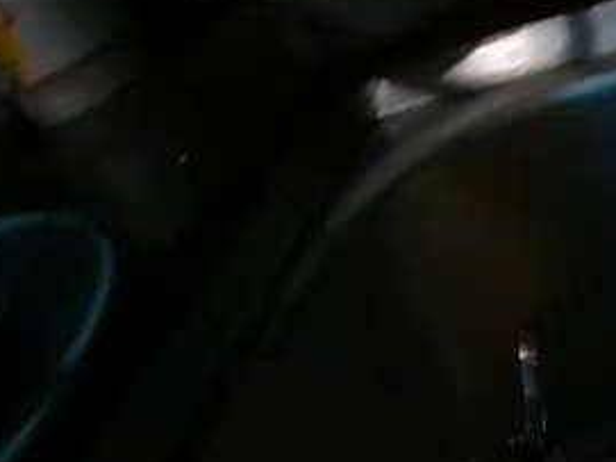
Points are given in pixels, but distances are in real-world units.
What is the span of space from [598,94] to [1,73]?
0.30 metres

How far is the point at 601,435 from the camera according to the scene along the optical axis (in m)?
0.39

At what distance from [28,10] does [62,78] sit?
0.109ft

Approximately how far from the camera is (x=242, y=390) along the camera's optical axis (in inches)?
10.47

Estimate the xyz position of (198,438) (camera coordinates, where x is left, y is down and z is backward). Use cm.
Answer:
(2.9, 5.6, -25.0)

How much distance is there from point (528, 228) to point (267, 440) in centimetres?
14.0

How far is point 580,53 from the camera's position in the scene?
1.075 ft

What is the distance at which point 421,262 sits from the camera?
0.34 m

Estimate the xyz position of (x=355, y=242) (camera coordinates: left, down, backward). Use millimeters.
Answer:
(-17, 4, -326)

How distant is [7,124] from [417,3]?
0.25 meters

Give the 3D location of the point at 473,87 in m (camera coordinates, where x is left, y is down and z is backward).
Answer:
(-0.063, -0.054, -0.351)

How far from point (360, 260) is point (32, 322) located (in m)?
0.11

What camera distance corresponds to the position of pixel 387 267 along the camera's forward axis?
1.093 feet

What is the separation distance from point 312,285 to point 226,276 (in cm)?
3.0

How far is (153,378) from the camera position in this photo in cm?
26.0

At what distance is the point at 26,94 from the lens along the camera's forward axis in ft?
1.60

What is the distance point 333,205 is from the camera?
0.34 m

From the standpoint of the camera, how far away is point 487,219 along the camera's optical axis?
0.35 metres
